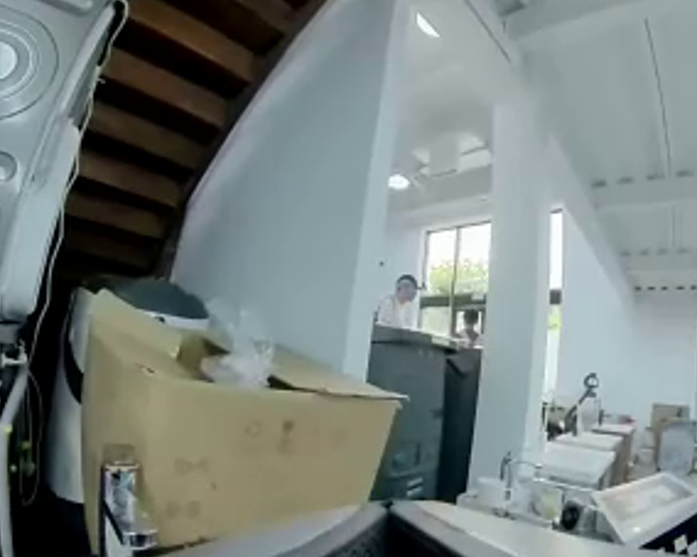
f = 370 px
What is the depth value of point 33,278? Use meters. Depth: 0.67 meters.
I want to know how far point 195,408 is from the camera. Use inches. 20 inches, roughly.
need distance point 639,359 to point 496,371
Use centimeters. Estimated: 506 centimeters.
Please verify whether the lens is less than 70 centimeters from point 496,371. no
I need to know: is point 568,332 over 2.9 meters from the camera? yes
